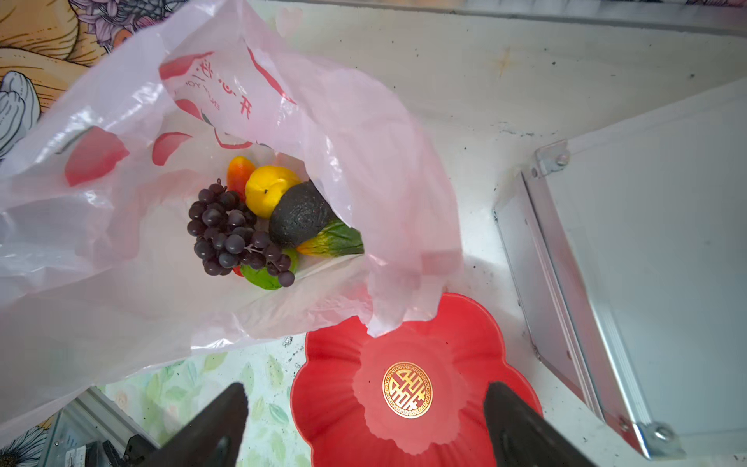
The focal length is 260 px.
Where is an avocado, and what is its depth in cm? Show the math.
Position in the image: (302, 215)
Edges: (281, 197), (312, 237)
Size in the image = sqrt((312 - 281)**2 + (237 - 197)**2) = 51 px
Real size ~ 5.4 cm
Distance from the camera = focal length * real size / size in the image = 260 * 5.4 / 51 = 27.5 cm
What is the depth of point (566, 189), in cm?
14.9
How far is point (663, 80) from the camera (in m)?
0.274
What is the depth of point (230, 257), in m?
0.269
